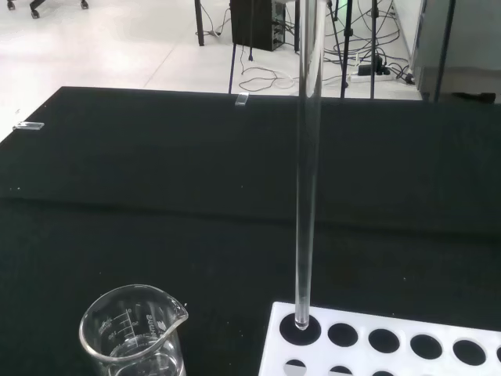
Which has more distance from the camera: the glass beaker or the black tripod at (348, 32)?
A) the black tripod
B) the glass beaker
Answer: A) the black tripod
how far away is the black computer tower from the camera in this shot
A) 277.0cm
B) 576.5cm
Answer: A) 277.0cm
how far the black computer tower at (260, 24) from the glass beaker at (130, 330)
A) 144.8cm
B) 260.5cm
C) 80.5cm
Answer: B) 260.5cm
